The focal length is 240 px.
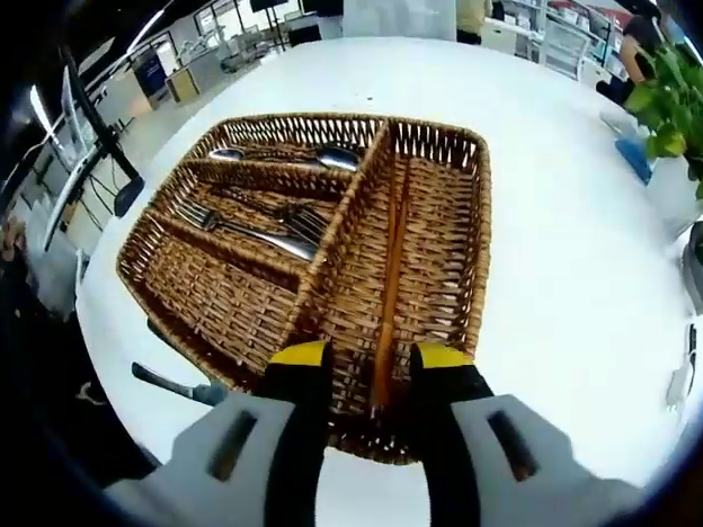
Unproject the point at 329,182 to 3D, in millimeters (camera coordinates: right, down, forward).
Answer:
(-19, -66, 189)

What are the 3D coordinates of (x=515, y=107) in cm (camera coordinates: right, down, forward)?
(28.7, -27.0, 27.7)

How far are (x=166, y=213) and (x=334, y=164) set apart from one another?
0.759 ft

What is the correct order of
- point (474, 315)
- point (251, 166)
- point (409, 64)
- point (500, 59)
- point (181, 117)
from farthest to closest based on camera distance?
point (181, 117) → point (500, 59) → point (409, 64) → point (251, 166) → point (474, 315)

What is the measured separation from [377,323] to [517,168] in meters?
0.238

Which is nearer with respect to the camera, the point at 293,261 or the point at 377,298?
the point at 377,298

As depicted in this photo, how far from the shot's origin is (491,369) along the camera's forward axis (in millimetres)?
139

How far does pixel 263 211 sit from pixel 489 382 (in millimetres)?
251

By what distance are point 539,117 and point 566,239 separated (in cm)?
27.3

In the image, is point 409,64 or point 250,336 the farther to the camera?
point 409,64

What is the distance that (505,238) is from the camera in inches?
7.14

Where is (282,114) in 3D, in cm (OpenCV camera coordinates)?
(-8.5, -17.3, 23.3)

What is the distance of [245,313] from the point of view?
183 mm

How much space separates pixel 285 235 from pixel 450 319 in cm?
15.4

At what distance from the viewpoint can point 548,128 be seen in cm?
24.5

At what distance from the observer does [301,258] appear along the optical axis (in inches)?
7.80

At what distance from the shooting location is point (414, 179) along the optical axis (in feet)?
0.710

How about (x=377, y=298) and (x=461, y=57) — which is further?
(x=461, y=57)

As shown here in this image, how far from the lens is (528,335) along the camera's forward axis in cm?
14.3

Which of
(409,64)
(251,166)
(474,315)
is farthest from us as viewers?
(409,64)

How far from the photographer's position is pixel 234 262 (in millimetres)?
196

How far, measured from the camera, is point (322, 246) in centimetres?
14.8

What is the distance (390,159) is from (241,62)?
5.512m
